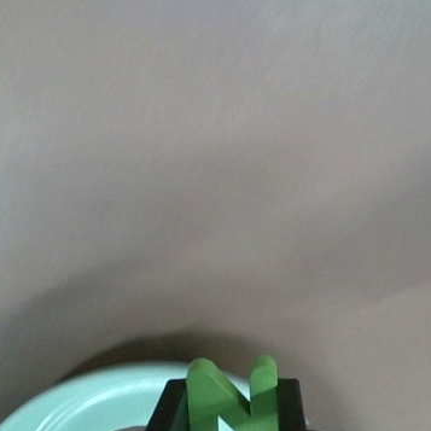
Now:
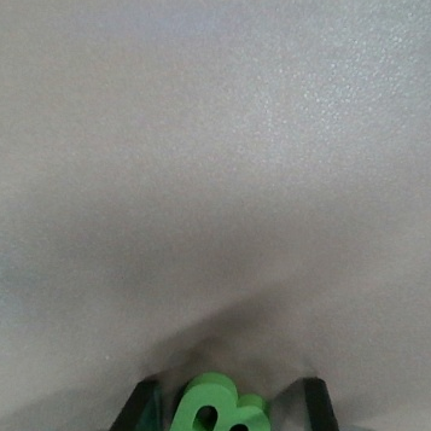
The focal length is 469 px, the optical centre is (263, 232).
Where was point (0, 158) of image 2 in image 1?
out of view
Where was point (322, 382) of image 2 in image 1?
on the gripper
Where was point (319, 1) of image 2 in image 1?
out of view
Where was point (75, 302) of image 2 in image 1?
out of view
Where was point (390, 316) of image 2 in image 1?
out of view
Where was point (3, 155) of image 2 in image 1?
out of view
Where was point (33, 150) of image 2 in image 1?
out of view
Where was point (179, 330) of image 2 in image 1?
out of view
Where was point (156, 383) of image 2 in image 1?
on the gripper
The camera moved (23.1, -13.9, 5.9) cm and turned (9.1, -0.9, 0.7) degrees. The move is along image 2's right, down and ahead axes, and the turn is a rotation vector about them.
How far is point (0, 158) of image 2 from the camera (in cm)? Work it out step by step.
Same point in image 1: out of view, so can't triangulate
Depth ≈ 14.3 cm
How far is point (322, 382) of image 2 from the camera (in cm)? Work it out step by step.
Same point in image 1: it moves with the camera, so can't triangulate
Depth ≈ 15.1 cm
